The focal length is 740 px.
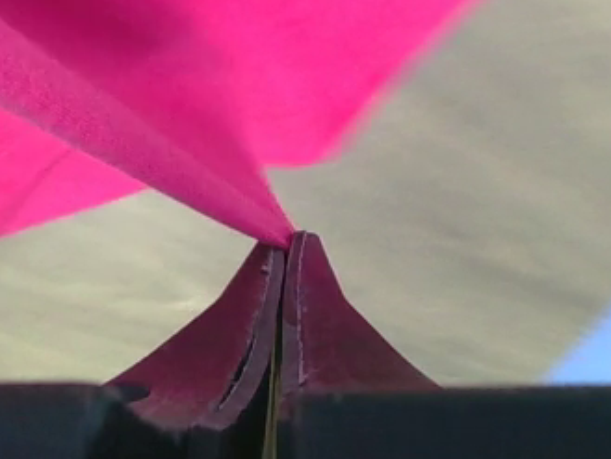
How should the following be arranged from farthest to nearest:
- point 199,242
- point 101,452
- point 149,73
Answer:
point 199,242 > point 149,73 > point 101,452

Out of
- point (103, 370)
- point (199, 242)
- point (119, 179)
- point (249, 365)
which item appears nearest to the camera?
point (249, 365)

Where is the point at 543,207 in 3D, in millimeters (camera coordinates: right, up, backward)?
(108, 10, -332)

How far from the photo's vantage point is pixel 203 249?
29.2 cm

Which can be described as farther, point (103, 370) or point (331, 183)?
point (103, 370)

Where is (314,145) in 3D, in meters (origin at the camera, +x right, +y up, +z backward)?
(0.004, 0.032, -0.278)

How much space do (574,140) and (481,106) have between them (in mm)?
53

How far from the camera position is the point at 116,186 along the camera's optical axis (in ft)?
0.867

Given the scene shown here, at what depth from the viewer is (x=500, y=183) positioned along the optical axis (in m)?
0.316

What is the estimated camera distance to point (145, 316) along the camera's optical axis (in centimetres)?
30.4

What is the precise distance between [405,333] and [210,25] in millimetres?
185

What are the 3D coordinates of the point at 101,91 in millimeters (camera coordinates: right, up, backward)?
(-66, 45, -235)

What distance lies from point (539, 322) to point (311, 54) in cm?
20.6

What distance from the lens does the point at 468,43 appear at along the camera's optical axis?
27.0cm

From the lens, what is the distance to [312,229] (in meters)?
0.302

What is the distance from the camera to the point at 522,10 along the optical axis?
26.8 cm

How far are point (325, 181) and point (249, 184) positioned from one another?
32mm

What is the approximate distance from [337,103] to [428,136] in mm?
44

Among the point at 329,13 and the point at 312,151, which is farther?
the point at 312,151

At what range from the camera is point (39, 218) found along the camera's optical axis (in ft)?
0.862

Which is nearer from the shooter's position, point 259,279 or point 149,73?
point 259,279

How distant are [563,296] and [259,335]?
0.312m

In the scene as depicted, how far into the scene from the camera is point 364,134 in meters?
0.281
